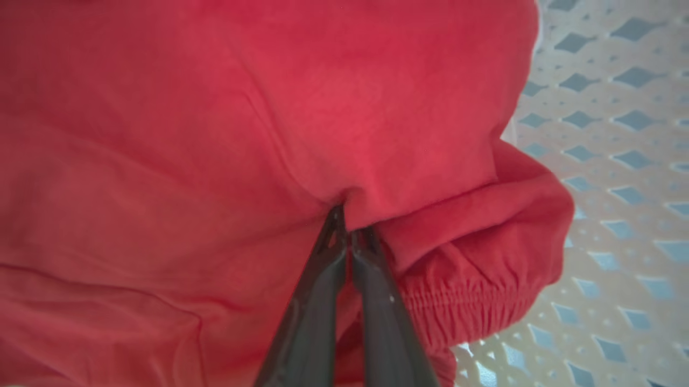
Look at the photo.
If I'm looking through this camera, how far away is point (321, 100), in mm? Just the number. 89
